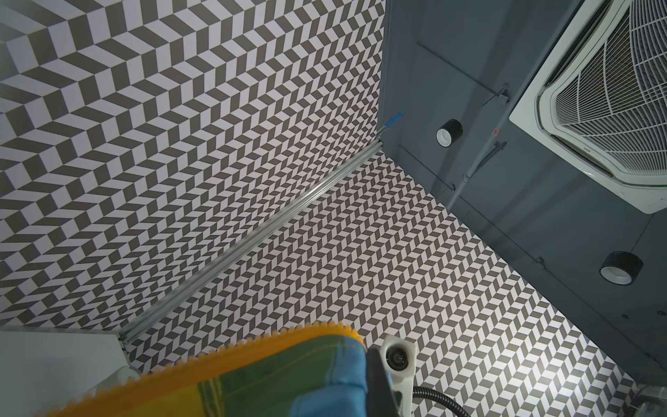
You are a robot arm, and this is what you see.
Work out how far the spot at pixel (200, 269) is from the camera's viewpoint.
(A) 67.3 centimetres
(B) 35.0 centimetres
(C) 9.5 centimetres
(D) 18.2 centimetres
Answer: A
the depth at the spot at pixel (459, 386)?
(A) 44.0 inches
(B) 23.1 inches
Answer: B
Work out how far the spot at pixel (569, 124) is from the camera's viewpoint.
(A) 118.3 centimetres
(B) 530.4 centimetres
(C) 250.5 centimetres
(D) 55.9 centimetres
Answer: A
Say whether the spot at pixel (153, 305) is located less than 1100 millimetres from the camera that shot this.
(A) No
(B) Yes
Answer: B
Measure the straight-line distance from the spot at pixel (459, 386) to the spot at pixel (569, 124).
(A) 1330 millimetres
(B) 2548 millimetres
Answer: A
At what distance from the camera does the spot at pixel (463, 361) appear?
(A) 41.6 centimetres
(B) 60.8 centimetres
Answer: B
